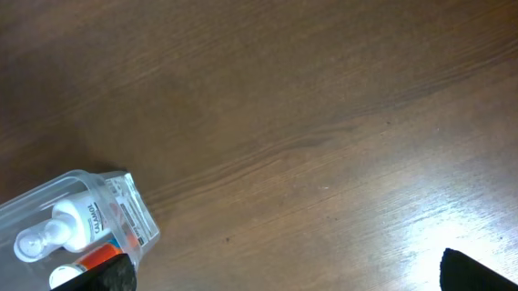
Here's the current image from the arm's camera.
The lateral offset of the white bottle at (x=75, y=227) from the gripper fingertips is 21.3 cm left.
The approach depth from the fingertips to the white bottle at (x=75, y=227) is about 17.9 cm.
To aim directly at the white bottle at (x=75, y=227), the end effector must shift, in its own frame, down.
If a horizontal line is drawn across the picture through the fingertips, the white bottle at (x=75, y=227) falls above it.
